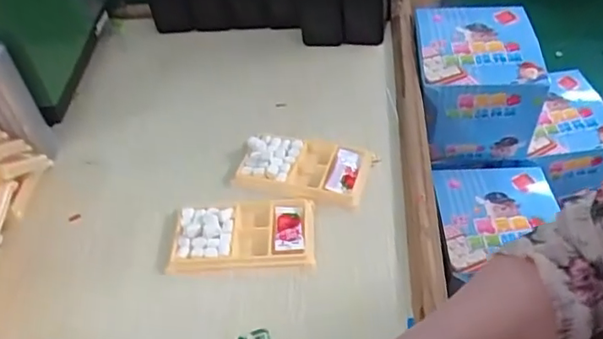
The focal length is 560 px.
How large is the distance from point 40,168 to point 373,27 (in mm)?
508

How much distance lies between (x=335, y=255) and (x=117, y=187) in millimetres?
275

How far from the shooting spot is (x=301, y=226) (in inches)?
20.85

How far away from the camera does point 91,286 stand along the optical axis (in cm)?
57.6

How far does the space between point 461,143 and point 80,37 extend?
51.7cm

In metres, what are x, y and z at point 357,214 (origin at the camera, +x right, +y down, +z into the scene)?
(0.056, 0.045, 0.553)

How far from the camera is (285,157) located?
1.957ft

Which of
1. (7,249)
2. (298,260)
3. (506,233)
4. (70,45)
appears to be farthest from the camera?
(70,45)

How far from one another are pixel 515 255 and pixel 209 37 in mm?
556

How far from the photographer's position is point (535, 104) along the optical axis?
2.198ft

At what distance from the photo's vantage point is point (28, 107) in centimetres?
58.9

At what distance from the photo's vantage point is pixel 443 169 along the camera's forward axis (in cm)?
73.5

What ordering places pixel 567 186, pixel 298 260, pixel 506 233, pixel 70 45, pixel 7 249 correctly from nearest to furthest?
pixel 298 260, pixel 7 249, pixel 506 233, pixel 70 45, pixel 567 186

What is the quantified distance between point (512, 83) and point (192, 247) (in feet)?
1.339

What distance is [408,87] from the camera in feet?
2.296

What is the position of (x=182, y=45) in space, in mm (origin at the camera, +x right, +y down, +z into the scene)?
(-166, -174, 779)

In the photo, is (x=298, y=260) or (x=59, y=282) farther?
(x=59, y=282)

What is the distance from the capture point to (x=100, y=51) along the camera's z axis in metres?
0.772

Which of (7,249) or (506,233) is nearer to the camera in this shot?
(7,249)

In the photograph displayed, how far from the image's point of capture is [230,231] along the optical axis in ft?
1.745

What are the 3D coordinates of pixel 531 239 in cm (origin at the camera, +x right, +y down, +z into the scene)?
(14.9, 4.6, 36.1)

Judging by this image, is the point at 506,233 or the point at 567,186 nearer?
the point at 506,233

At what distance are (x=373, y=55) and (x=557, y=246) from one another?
437mm
